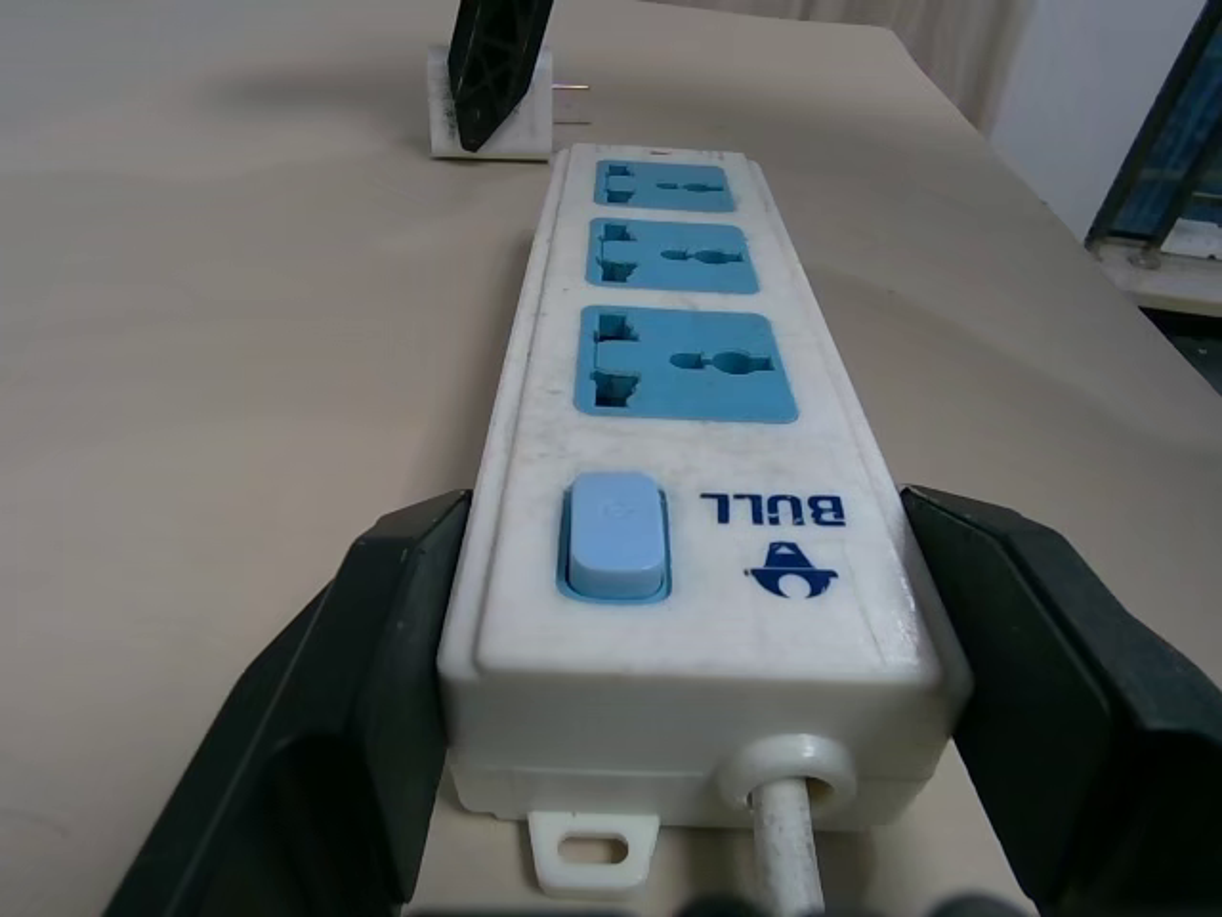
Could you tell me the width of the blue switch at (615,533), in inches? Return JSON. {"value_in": 0.5}
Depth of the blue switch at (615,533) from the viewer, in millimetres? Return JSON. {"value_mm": 84}
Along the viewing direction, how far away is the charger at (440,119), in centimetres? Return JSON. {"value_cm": 25.1}
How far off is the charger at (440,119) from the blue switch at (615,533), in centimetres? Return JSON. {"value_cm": 21.5}
